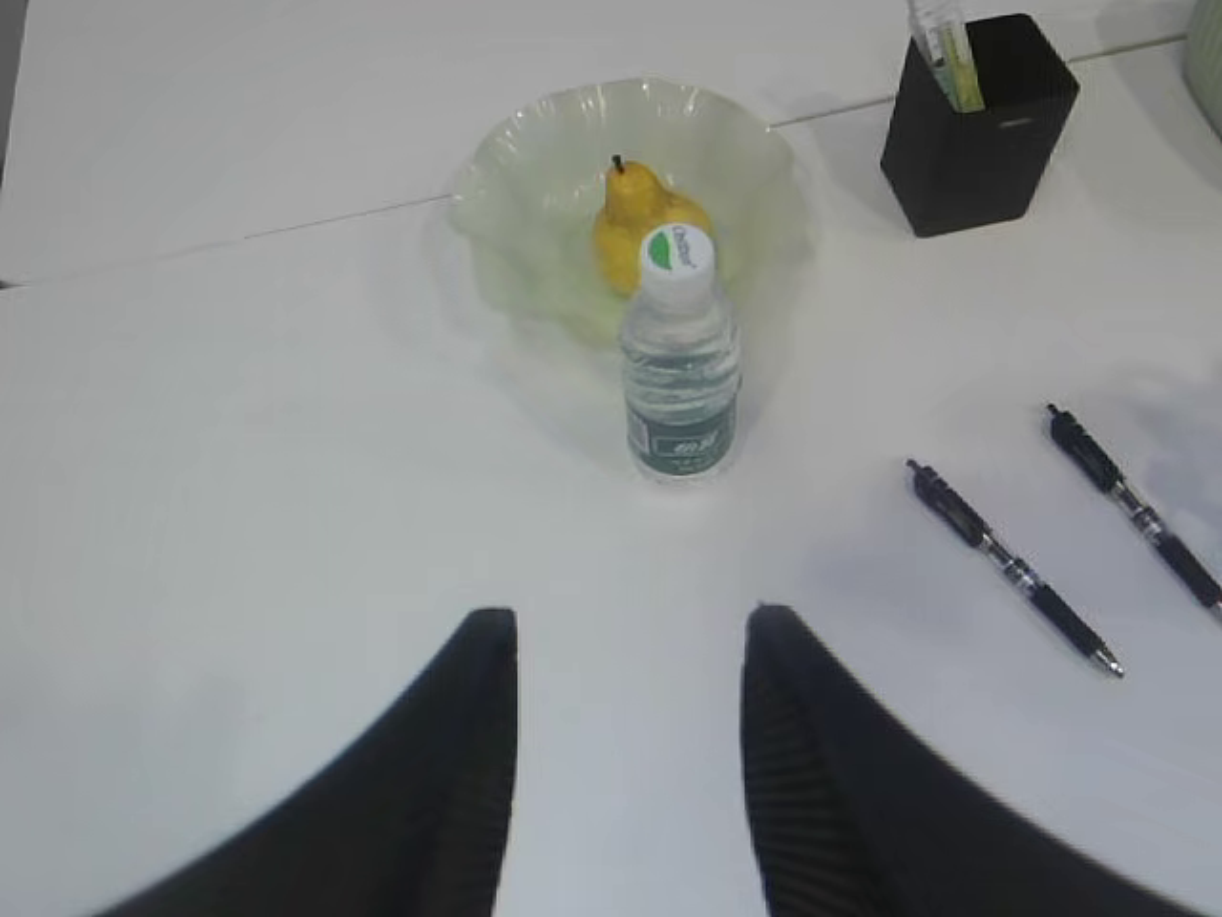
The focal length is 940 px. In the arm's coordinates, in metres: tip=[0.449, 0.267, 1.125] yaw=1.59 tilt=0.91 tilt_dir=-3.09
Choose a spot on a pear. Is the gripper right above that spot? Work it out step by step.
Pear: pixel (638, 205)
Going straight down, the gripper lands at: (652, 909)
Gap right in the image ~ -0.003 m
Gap up in the image ~ 0.354 m
Image right, in the arm's axes = (cos(yaw), sin(yaw)) = (cos(1.59), sin(1.59)) = (-0.019, 1.000)
Image up, in the arm's axes = (-sin(yaw), cos(yaw)) = (-1.000, -0.019)
Move = gap right * image right + gap up * image up = -0.003 * (-0.019, 1.000) + 0.354 * (-1.000, -0.019) = (-0.354, -0.010) m
New position = tip + move = (0.449, 0.267) + (-0.354, -0.010) = (0.095, 0.257) m
Length of the move = sqrt((-0.354)**2 + (-0.010)**2) = 0.354 m
Lined up (within 0.02 m)? 0.354 >= 0.02, so no
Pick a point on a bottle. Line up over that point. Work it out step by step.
Bottle: pixel (680, 333)
Going straight down, the gripper lands at: (652, 909)
Gap right in the image ~ 0.016 m
Gap up in the image ~ 0.213 m
Image right, in the arm's axes = (cos(yaw), sin(yaw)) = (cos(1.59), sin(1.59)) = (-0.019, 1.000)
Image up, in the arm's axes = (-sin(yaw), cos(yaw)) = (-1.000, -0.019)
Move = gap right * image right + gap up * image up = 0.016 * (-0.019, 1.000) + 0.213 * (-1.000, -0.019) = (-0.213, 0.012) m
New position = tip + move = (0.449, 0.267) + (-0.213, 0.012) = (0.236, 0.279) m
Length of the move = sqrt((-0.213)**2 + 0.012**2) = 0.213 m
Lined up already (within 0.02 m)? 0.213 >= 0.02, so no
